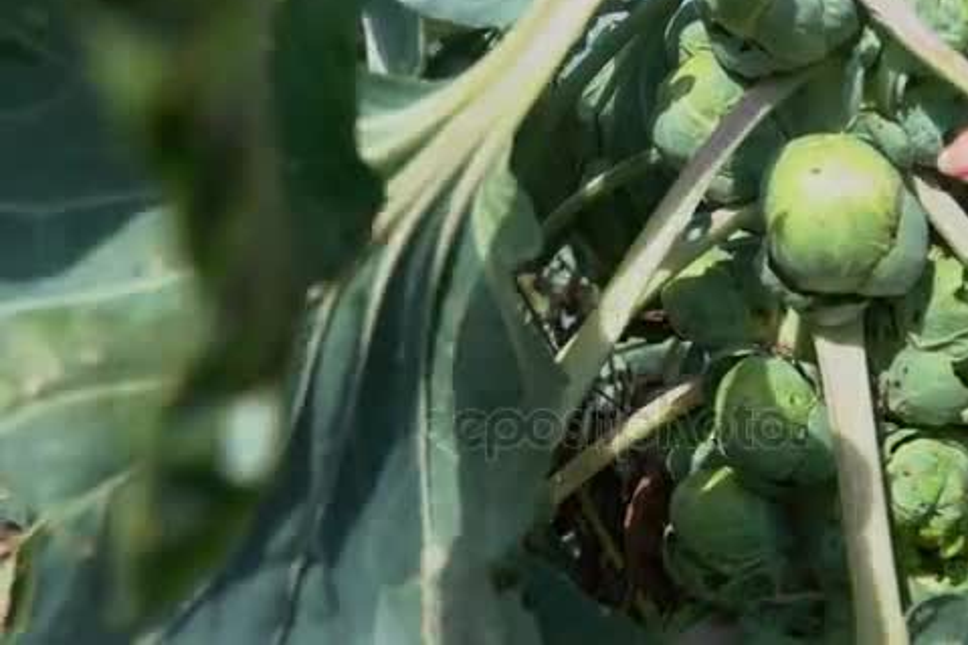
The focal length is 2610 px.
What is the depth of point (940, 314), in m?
0.58
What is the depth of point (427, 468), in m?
0.52
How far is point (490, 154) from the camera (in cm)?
52.9
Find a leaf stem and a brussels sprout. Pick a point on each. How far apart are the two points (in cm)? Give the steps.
Leaf stem: pixel (663, 237), depth ≈ 58.1 cm
Brussels sprout: pixel (843, 219), depth ≈ 56.6 cm
Difference in the image plane ≈ 3.9 cm
Depth difference = 58.1 - 56.6 = 1.5 cm
Straight-line distance = sqrt(difference in the image plane^2 + depth difference^2) = sqrt(3.9^2 + 1.5^2) = 4.2 cm
